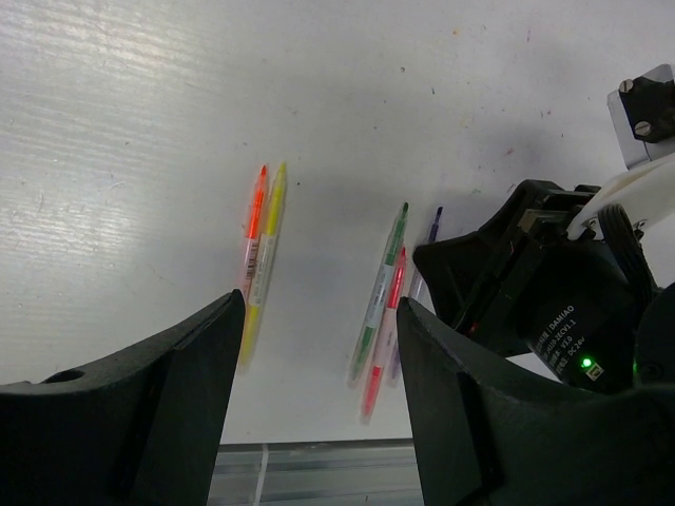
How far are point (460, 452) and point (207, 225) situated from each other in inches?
8.41

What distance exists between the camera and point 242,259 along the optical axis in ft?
0.873

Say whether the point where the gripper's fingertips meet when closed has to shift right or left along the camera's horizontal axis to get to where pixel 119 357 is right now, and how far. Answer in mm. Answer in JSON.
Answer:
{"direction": "left", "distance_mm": 41}

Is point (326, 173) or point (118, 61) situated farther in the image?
point (326, 173)

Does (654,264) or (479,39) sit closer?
(479,39)

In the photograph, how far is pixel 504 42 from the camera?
279mm

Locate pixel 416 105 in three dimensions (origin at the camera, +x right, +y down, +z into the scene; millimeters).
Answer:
(53, -100, 273)

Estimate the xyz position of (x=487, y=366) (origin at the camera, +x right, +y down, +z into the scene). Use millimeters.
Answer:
(32, 23, 86)

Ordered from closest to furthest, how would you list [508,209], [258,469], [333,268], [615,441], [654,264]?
[615,441], [508,209], [333,268], [258,469], [654,264]

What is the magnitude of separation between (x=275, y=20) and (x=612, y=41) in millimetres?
251

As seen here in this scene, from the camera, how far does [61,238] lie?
23.4 cm

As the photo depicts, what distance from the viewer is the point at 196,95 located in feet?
0.767

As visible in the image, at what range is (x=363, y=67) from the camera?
25.6cm

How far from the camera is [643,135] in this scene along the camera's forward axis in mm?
165

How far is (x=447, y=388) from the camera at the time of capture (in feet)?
0.282

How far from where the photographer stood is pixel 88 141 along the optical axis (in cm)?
22.5

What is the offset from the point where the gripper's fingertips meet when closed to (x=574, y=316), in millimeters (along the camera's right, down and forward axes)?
(109, 9, 27)

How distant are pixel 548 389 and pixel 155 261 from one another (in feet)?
0.774

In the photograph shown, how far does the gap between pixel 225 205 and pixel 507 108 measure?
209 mm

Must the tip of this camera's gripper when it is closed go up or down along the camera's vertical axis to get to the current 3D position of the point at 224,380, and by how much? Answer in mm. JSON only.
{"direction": "down", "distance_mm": 21}

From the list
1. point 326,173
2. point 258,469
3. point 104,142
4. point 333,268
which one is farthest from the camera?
point 258,469

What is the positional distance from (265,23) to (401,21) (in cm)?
8.5

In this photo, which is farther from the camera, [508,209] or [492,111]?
[492,111]

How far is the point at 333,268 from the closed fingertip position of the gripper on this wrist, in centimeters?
14.0

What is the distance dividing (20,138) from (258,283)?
0.151 m

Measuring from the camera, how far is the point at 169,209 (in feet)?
0.809

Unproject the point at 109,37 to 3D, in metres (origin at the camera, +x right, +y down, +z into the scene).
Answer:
(-0.119, -0.115, 0.214)
